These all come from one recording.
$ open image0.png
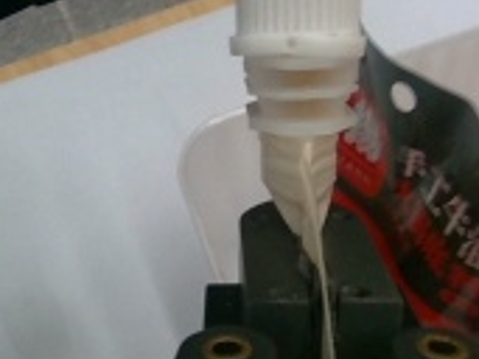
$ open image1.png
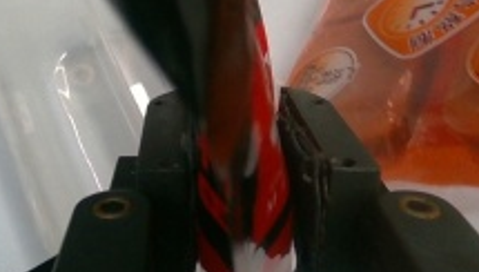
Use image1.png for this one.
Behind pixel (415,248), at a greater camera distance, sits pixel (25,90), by 6.3 in.
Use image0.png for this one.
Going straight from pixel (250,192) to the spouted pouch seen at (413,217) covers 4.2 in.
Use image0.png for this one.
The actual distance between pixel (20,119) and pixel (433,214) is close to 11.2 in.
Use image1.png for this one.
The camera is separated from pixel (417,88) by 6.6 in.
